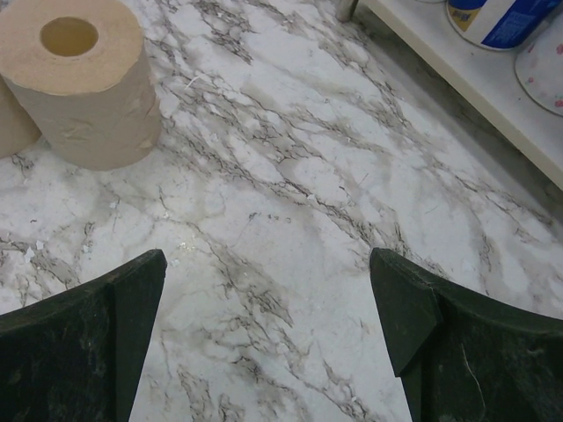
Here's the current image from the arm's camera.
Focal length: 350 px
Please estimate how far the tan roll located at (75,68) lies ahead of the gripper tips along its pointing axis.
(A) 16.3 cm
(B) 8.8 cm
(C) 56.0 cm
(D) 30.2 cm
A
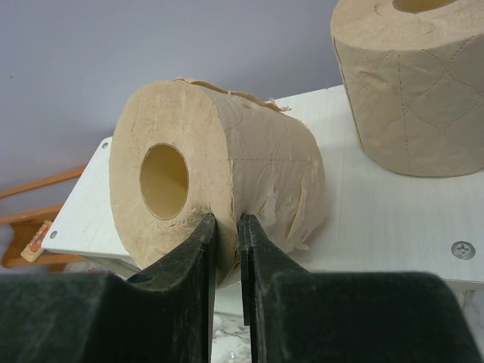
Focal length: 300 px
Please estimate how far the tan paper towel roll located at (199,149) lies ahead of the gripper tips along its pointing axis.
1.7 cm.
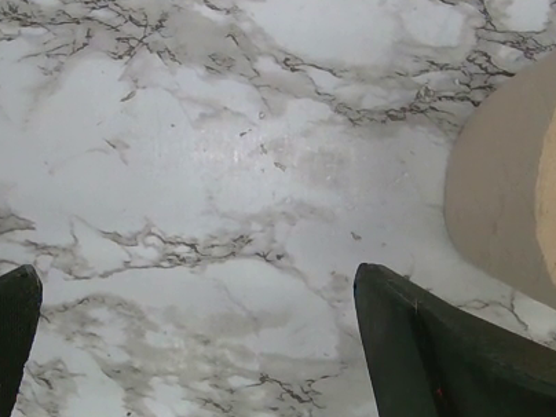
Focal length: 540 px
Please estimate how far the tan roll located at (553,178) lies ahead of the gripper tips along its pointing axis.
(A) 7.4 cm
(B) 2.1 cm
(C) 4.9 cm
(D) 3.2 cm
D
